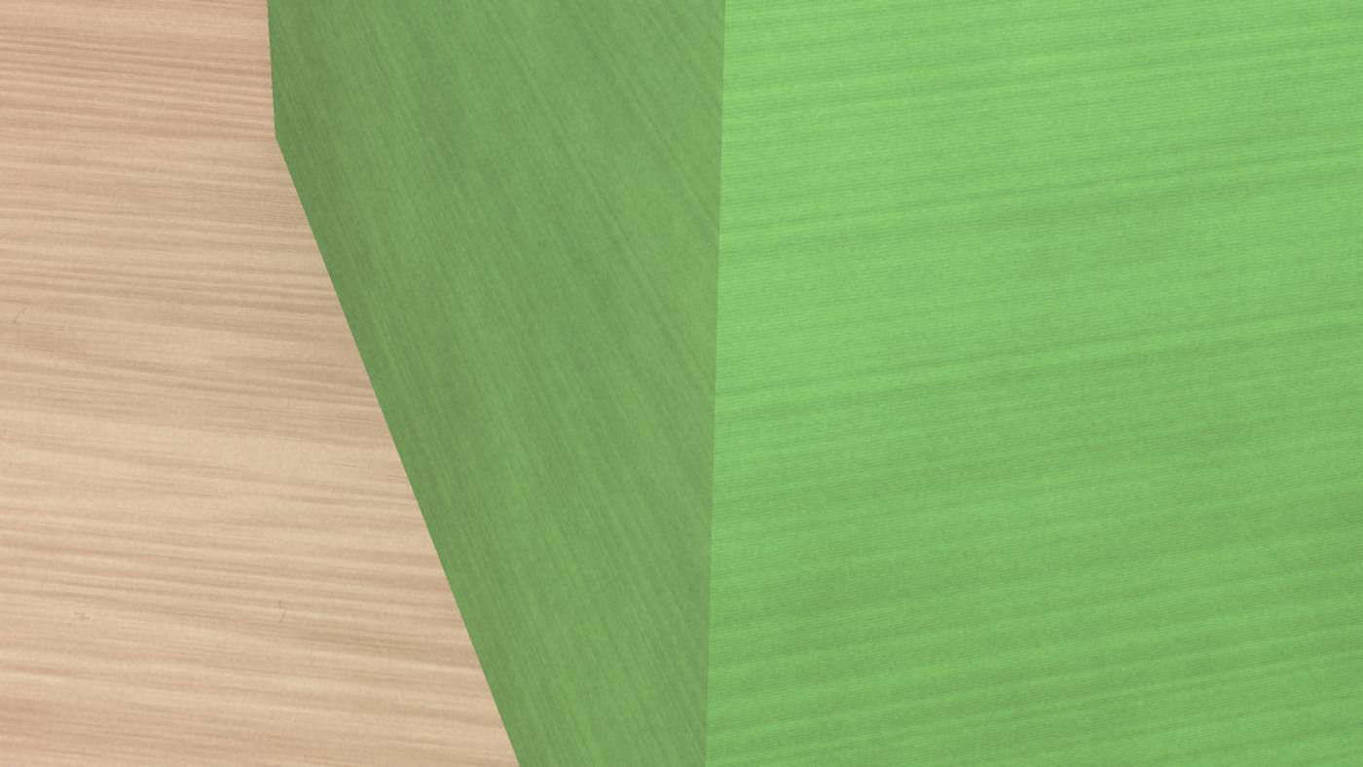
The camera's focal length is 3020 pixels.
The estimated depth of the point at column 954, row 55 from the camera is 39.2 centimeters.
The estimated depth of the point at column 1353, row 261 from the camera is 42.8 centimeters.
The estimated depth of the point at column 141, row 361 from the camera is 71.6 centimeters.
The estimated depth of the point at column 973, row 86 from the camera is 39.5 centimeters.
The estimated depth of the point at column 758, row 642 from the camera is 43.3 centimeters.
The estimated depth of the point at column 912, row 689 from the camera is 44.6 centimeters.
